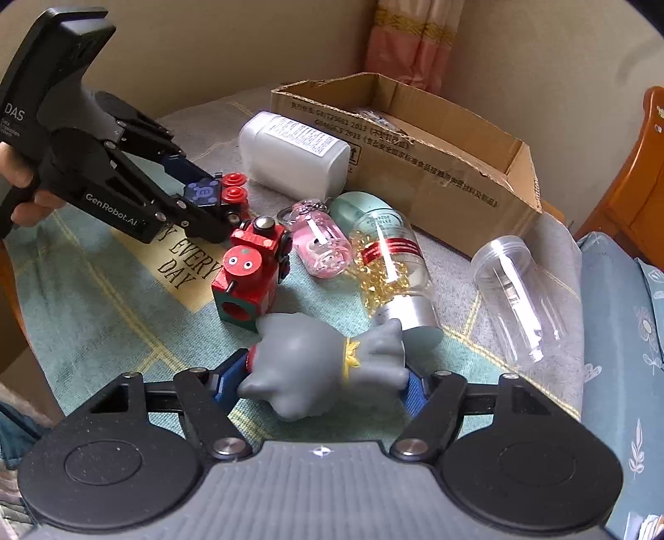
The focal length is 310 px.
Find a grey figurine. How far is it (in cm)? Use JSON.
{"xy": [303, 364], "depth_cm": 11.1}
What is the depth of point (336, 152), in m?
0.211
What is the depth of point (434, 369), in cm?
18.4
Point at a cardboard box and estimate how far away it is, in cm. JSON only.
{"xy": [462, 179], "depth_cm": 20.9}
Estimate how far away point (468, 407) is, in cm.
8.0
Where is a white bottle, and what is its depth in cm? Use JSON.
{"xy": [286, 156], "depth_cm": 22.2}
